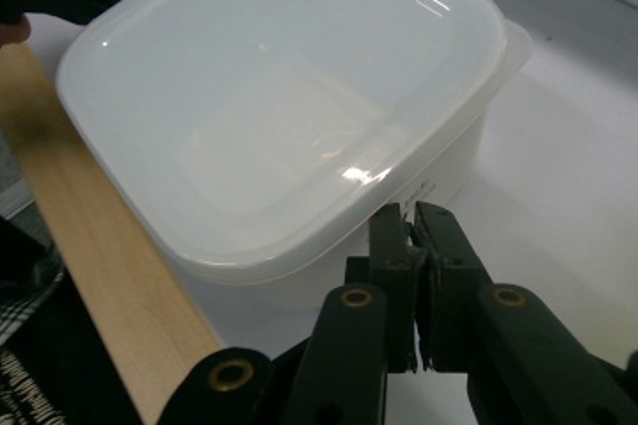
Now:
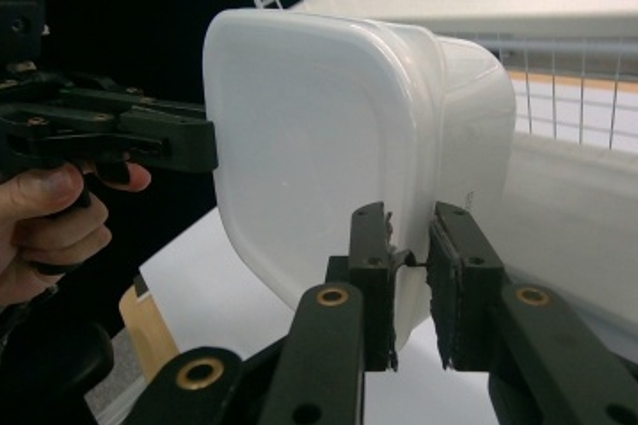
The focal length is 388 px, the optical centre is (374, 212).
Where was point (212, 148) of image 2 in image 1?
moved
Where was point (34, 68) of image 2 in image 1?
out of view
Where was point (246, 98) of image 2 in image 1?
out of view
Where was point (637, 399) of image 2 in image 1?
on the gripper
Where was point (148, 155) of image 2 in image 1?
moved
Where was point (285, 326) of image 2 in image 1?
[191, 13]
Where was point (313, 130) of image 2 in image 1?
out of view
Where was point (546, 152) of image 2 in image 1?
out of view
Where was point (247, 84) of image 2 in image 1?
out of view
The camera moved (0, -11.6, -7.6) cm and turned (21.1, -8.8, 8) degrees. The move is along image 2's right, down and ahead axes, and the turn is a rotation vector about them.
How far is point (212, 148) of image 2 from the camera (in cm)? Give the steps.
Same point in image 1: it moved, so can't triangulate
Depth ≈ 18.7 cm
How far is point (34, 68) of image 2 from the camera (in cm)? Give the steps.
Same point in image 1: out of view, so can't triangulate
Depth ≈ 20.1 cm
